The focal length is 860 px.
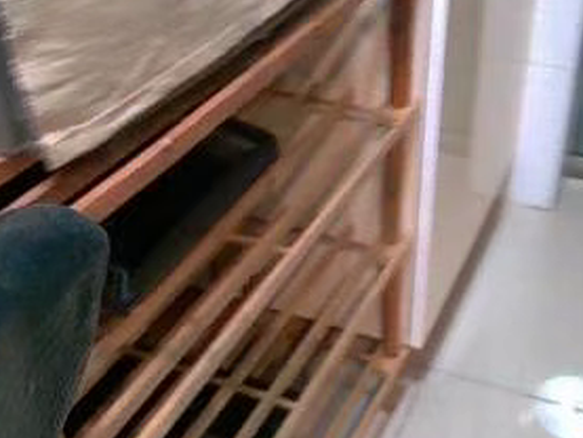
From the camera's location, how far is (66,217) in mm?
94

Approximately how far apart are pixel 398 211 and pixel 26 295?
90.9 centimetres

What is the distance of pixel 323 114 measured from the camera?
0.850 meters

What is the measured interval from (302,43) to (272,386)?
14.36 inches

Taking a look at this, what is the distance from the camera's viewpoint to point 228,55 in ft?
1.803

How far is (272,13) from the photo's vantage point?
1.943 ft

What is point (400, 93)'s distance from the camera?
90.2 centimetres

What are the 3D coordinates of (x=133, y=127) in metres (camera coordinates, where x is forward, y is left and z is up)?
(0.492, 0.091, 0.053)

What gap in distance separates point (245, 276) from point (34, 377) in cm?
58.3

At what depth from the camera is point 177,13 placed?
0.478 m

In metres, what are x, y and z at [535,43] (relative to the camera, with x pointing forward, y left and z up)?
(1.300, -0.379, 0.272)

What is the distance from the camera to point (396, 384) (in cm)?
111.0

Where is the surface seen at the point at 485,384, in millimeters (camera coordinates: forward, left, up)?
(1110, -252, -215)

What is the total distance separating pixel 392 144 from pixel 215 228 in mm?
308

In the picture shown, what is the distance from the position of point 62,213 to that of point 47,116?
335mm

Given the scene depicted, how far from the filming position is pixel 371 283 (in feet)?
3.203

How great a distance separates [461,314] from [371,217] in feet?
1.024

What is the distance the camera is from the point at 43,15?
1.279 ft
